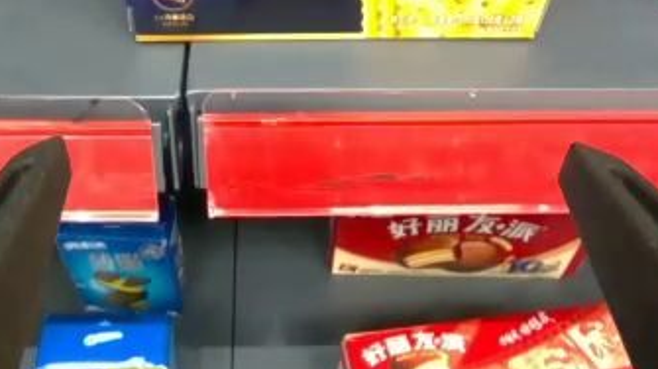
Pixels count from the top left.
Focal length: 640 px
What's the 3D distance the spot at (350, 30) to the spot at (637, 297) in inches? Return JSON.
Answer: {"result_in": 6.9}
How far away does the spot at (476, 195) sit from the point where this was shot in inches? Return JSON.
Answer: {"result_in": 10.6}
I'm wondering how far the spot at (635, 34) is from the spot at (63, 108). Measure in inches. Return JSON.
Answer: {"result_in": 9.0}
How far is the spot at (397, 275) from me, looking through this camera in inches? Return JSON.
Answer: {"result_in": 23.9}
The spot at (570, 83) — depth in inches? Return JSON.
Answer: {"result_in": 9.8}
